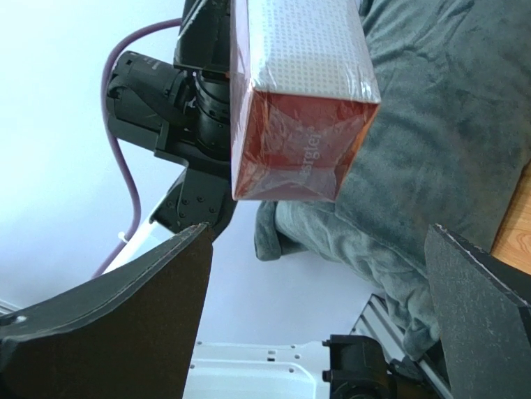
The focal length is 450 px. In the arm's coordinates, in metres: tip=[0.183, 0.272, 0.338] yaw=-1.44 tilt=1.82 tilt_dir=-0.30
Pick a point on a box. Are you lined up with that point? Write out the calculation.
Box: at (296, 138)
Where the gripper would land if lowered straight down: right of the picture
Offset right in the picture: about 0.026 m, after correcting for the viewing angle (in raw pixels, the point is left of the landing spot)
Offset up in the picture: about 0.002 m
Picture right, in the arm's axes = (cos(yaw), sin(yaw)) = (cos(-1.44), sin(-1.44)) = (0.130, -0.991)
Picture up, in the arm's axes = (-sin(yaw), cos(yaw)) = (0.991, 0.130)
Move = offset right * picture right + offset up * picture up = 0.026 * (0.130, -0.991) + 0.002 * (0.991, 0.130) = (0.005, -0.026) m
New position = tip + move = (0.183, 0.272) + (0.005, -0.026) = (0.188, 0.246) m
Length of the move = sqrt(0.005^2 + (-0.026)^2) = 0.026 m
Lined up (within 0.02 m)? 0.026 >= 0.02, so no
